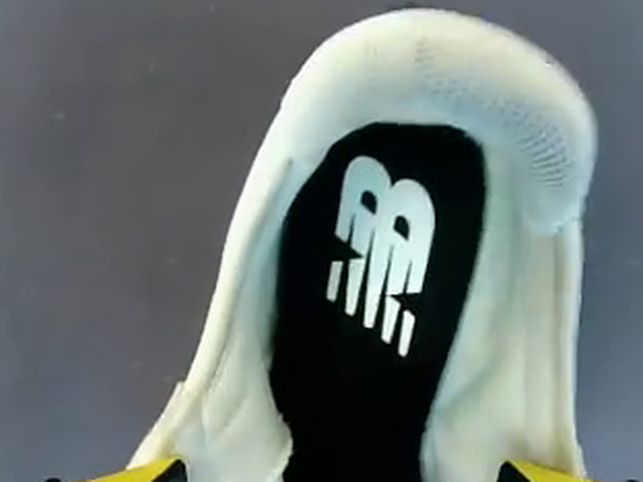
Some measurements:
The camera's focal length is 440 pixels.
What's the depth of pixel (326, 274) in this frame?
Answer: ~14.0 centimetres.
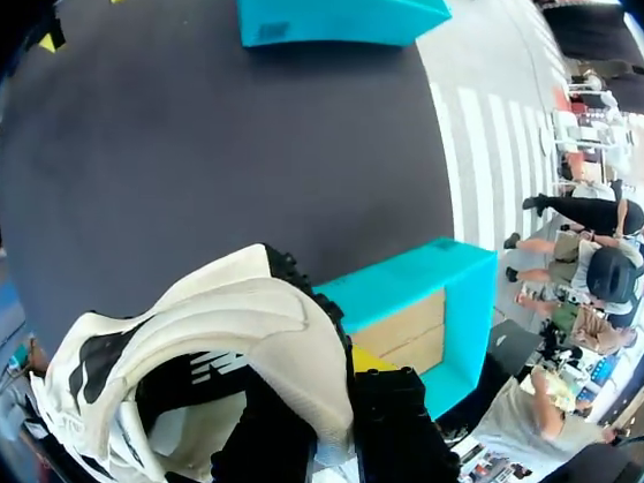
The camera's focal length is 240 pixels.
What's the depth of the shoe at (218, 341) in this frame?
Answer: ~7.5 centimetres.
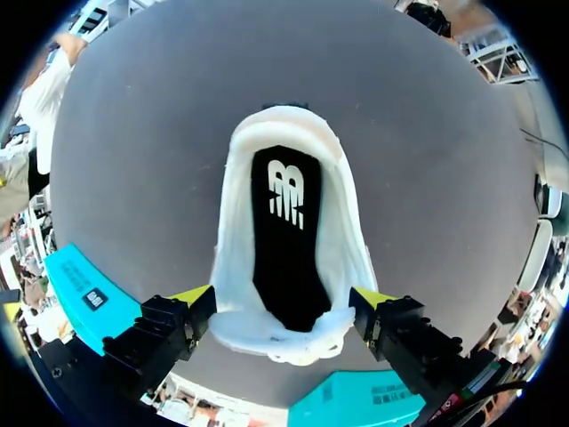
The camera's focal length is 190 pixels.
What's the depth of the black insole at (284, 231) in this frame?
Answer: ~16.4 centimetres.
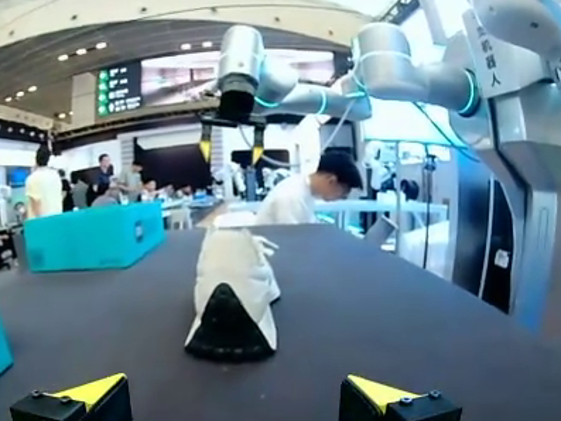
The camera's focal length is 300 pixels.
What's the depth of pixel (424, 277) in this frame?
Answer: ~52.5 centimetres.
